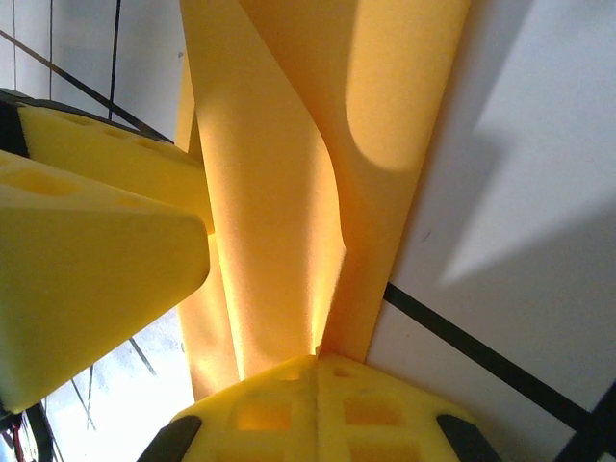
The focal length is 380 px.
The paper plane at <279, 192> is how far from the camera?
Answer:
approx. 87 mm
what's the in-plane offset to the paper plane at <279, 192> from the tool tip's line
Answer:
9 mm left and 42 mm up
